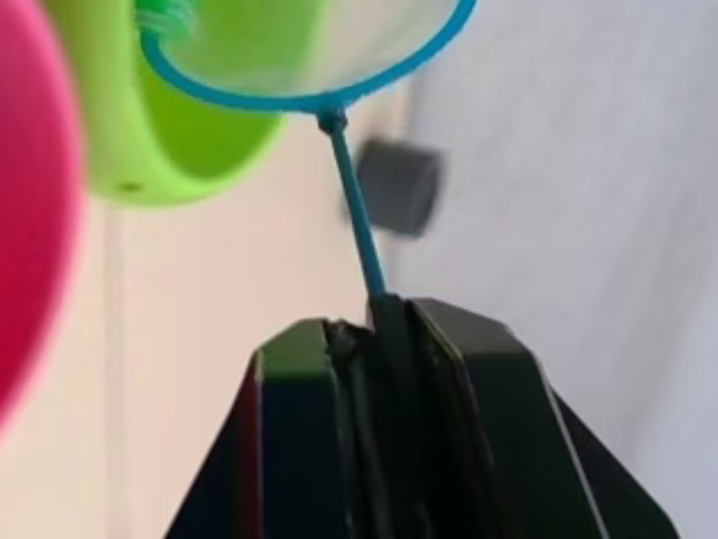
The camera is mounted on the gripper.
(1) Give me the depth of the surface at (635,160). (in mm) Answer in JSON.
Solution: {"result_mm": 729}
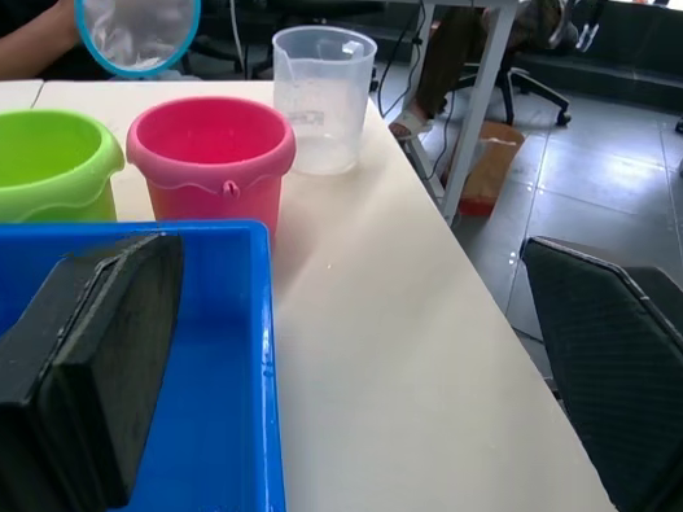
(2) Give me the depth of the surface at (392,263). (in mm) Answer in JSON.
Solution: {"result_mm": 399}
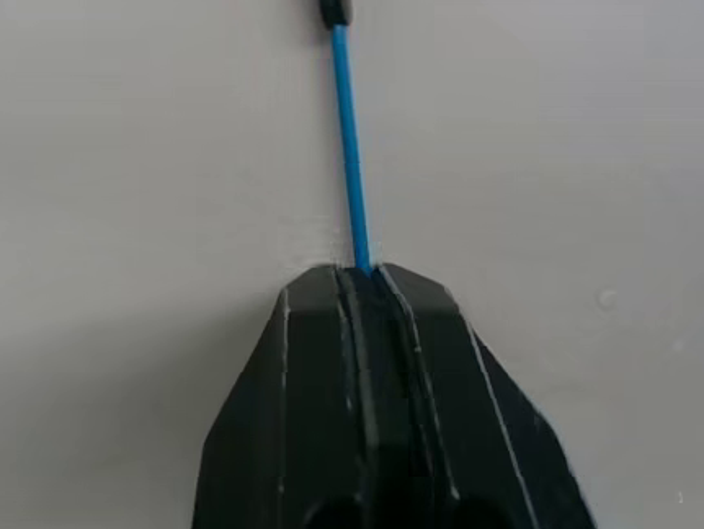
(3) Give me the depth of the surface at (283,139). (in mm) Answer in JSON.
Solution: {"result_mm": 100}
